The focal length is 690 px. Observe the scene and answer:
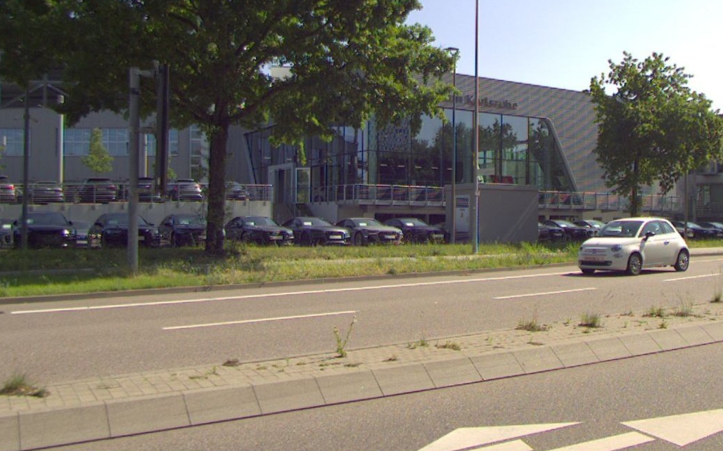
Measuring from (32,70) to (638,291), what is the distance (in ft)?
47.8

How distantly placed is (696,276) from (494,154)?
56271mm

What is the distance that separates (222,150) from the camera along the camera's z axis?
22.5 m

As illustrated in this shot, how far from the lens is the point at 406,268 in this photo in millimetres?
18446

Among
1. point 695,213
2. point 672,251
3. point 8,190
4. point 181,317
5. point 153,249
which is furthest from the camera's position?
point 695,213

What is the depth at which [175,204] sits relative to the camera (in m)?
40.2

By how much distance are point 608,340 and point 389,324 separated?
280cm

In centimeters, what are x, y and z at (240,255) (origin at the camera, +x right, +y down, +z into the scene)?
(-373, 90, 2173)

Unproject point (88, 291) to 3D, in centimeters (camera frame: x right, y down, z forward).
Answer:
(-529, 122, 1370)

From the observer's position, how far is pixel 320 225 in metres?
27.9

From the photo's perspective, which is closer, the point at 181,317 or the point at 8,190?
the point at 181,317

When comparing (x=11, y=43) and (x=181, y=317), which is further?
(x=11, y=43)

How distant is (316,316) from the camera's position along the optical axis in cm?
954

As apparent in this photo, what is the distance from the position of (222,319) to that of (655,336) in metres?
5.30

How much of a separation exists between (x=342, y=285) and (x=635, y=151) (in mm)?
20729

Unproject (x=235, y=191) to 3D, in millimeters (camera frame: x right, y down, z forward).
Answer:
(-7573, -2008, 42231)

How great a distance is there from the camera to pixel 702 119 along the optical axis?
2997cm

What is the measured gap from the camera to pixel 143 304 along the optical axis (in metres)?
11.6

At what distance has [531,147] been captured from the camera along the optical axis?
7732cm

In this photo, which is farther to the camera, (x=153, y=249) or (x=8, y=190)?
(x=8, y=190)

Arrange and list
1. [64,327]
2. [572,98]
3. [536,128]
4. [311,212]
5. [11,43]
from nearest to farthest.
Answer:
[64,327]
[11,43]
[311,212]
[572,98]
[536,128]

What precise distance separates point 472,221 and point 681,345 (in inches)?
751

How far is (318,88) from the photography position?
2411 cm
